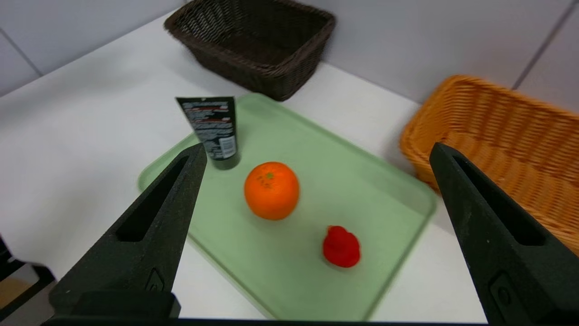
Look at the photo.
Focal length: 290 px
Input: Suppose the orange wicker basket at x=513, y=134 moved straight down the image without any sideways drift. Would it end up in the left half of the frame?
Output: No.
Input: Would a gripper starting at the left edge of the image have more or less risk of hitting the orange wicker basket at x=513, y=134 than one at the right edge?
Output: Less.
